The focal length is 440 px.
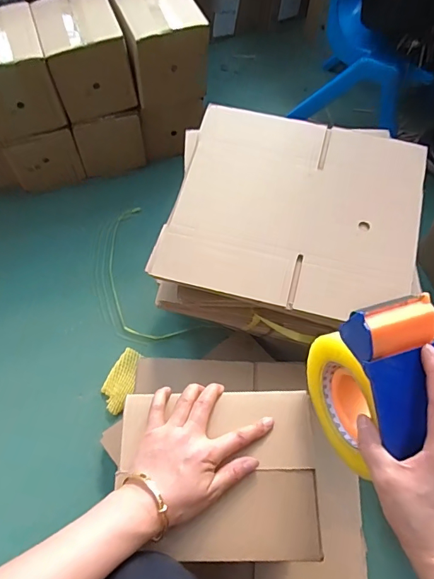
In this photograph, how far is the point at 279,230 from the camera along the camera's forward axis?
61.9 centimetres

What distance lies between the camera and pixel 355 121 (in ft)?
3.94

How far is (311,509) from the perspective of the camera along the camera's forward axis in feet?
1.32

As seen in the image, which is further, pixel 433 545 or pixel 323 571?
pixel 323 571

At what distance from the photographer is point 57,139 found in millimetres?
979

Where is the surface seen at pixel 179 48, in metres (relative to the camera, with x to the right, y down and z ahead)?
(-0.076, -0.481, 0.899)

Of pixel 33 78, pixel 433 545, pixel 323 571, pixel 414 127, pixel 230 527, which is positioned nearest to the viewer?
pixel 433 545

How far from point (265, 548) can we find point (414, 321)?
9.66 inches

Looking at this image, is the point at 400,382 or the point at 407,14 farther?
the point at 407,14

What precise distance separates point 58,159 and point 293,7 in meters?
0.88

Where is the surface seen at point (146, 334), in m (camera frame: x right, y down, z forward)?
(-0.149, 0.095, 0.912)

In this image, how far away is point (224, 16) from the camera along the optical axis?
4.272 ft

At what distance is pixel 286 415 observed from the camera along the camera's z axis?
0.44 m

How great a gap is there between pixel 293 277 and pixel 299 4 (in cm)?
114.5

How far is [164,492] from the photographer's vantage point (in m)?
0.38

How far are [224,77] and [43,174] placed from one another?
619mm

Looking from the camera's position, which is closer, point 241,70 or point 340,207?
point 340,207

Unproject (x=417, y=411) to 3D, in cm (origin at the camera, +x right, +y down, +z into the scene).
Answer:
(14.8, 9.1, 32.6)

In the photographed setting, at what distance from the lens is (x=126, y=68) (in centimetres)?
91.1

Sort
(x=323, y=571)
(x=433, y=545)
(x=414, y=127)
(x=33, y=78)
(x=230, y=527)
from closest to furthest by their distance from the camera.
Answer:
(x=433, y=545) < (x=230, y=527) < (x=323, y=571) < (x=33, y=78) < (x=414, y=127)

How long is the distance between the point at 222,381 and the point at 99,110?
0.65 meters

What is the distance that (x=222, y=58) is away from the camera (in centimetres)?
134.7

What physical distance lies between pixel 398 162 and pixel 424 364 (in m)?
0.44
